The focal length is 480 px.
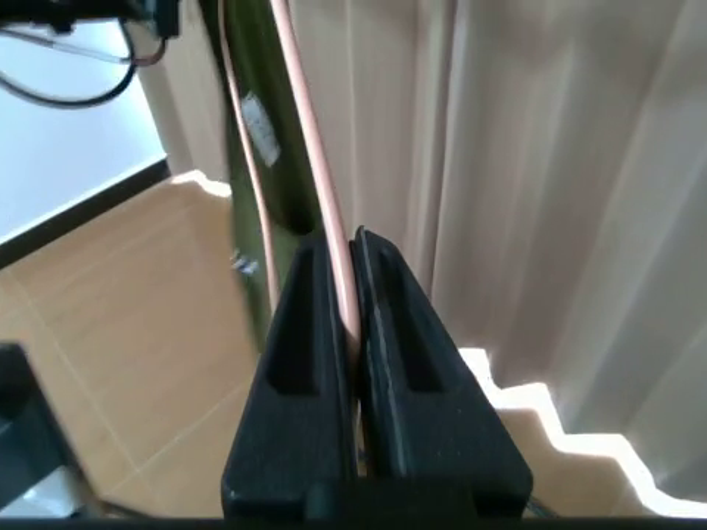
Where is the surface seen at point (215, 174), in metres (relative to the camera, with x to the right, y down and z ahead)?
(-0.452, -0.297, 1.532)

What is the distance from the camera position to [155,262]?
1.588 meters

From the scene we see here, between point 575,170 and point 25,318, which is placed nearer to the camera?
point 575,170

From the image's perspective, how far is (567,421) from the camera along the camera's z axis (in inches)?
42.94

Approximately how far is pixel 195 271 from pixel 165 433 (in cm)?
55.5

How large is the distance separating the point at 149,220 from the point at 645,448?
64.75 inches

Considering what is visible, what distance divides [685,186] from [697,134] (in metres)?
0.076

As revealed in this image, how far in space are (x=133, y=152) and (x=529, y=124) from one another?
1.607 meters

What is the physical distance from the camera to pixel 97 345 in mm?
1374

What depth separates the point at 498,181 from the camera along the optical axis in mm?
838

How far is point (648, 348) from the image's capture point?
0.874m

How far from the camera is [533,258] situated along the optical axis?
0.914 m

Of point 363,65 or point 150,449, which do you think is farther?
point 150,449

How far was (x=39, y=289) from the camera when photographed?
5.109ft

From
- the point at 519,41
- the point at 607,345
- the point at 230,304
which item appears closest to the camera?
the point at 519,41

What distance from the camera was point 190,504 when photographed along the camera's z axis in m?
1.045

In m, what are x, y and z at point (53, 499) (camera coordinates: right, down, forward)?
(-0.262, 0.206, 0.389)

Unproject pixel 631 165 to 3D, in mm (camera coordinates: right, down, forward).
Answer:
(383, -138, 691)

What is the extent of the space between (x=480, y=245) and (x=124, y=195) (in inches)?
58.74

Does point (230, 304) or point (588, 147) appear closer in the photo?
point (588, 147)

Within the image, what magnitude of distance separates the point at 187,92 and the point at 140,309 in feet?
2.238

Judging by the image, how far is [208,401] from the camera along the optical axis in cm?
122.1

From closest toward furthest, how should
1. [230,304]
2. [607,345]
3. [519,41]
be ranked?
[519,41] → [607,345] → [230,304]
